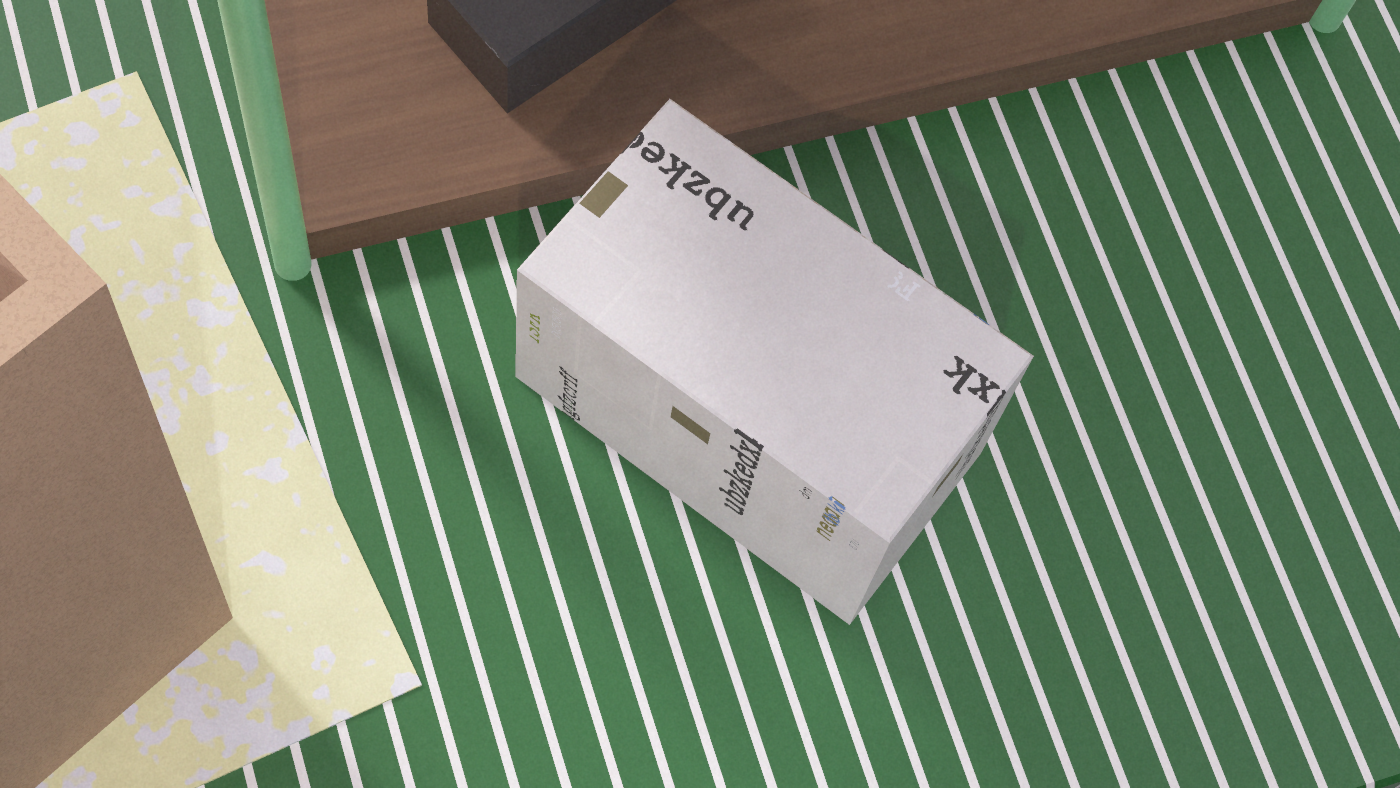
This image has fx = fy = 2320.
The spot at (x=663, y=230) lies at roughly 609mm from the camera.
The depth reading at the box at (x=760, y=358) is 597mm.
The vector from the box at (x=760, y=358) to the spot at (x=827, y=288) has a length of 27mm.
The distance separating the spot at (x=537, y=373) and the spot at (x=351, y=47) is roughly 117mm.
